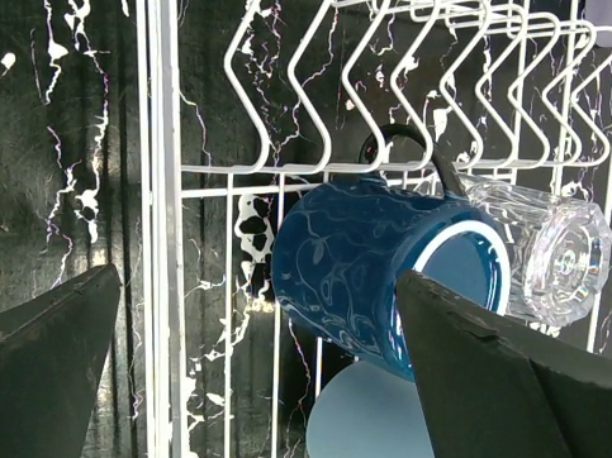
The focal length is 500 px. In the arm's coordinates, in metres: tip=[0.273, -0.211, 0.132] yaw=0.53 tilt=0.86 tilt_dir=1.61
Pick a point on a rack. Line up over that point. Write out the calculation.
Rack: at (551, 133)
Where the gripper would land: (146, 221)
Error right in the picture ≈ 0.340 m
Error up in the picture ≈ 0.056 m
Picture right, in the arm's axes = (cos(yaw), sin(yaw)) = (cos(0.53), sin(0.53)) = (0.863, 0.506)
Picture up, in the arm's axes = (-sin(yaw), cos(yaw)) = (-0.506, 0.863)
Move = error right × picture right + error up × picture up = 0.340 × (0.863, 0.506) + 0.056 × (-0.506, 0.863) = (0.265, 0.220) m
Goal = tip + move = (0.273, -0.211) + (0.265, 0.220) = (0.538, 0.009) m
Length of the move = √(0.265² + 0.220²) = 0.344 m
Already lined up (within 0.02 m)? 0.344 ≥ 0.02, so no
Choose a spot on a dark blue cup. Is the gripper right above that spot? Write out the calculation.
Dark blue cup: at (355, 233)
Where the gripper would land: (146, 221)
Error right in the picture ≈ 0.071 m
Error up in the picture ≈ 0.001 m
Picture right, in the arm's axes = (cos(yaw), sin(yaw)) = (cos(0.53), sin(0.53)) = (0.863, 0.506)
Picture up, in the arm's axes = (-sin(yaw), cos(yaw)) = (-0.506, 0.863)
Move = error right × picture right + error up × picture up = 0.071 × (0.863, 0.506) + 0.001 × (-0.506, 0.863) = (0.061, 0.037) m
Goal = tip + move = (0.273, -0.211) + (0.061, 0.037) = (0.334, -0.174) m
Length of the move = √(0.061² + 0.037²) = 0.071 m
Lined up (within 0.02 m)? 0.071 ≥ 0.02, so no
